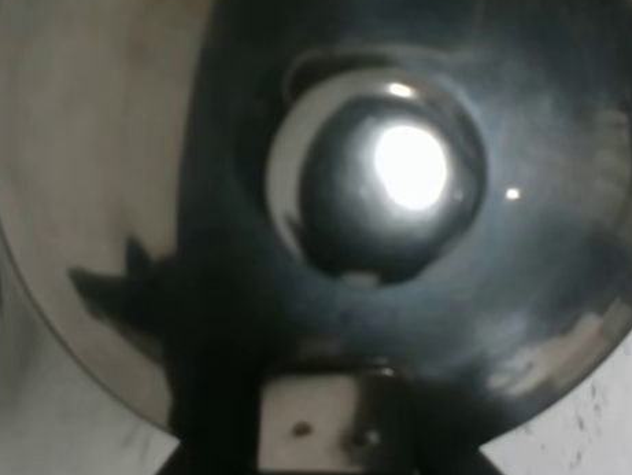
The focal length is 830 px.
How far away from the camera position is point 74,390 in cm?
20.8

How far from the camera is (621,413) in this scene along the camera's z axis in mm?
192

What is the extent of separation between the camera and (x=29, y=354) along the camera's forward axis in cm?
20.8

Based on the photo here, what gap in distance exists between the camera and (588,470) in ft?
0.636

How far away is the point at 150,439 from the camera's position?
20.7cm

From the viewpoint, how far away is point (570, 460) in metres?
0.194

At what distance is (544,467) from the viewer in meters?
0.195
